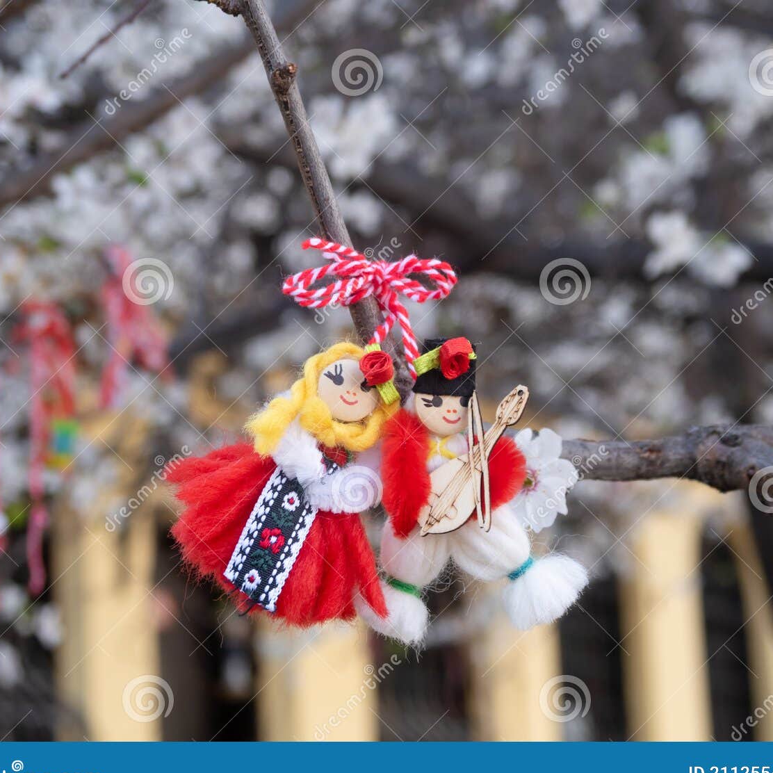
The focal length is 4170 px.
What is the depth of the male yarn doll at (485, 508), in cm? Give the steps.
Endpoints: (425, 343), (425, 632)
Physical span ≈ 7.3 cm
Span in pixels = 632 − 343 = 289 px
Distance = focal length × physical span / span in pixels = 4170 × 7.3 / 289 = 105.3 cm
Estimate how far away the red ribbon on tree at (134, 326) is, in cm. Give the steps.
Endpoints: (112, 247), (111, 406)
Physical span ≈ 6.3 cm
Span in pixels = √((112 − 111)² + (406 − 247)²) = 159 px
Distance = focal length × physical span / span in pixels = 4170 × 6.3 / 159 = 165.2 cm
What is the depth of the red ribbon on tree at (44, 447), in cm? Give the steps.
Endpoints: (37, 298), (44, 589)
Physical span ≈ 11.6 cm
Span in pixels = √((44 − 37)² + (589 − 298)²) = 291 px
Distance = focal length × physical span / span in pixels = 4170 × 11.6 / 291 = 166.2 cm
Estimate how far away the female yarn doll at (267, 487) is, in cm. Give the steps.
Endpoints: (329, 346), (327, 622)
Physical span ≈ 7.0 cm
Span in pixels = √((329 − 327)² + (622 − 346)²) = 276 px
Distance = focal length × physical span / span in pixels = 4170 × 7.0 / 276 = 105.8 cm
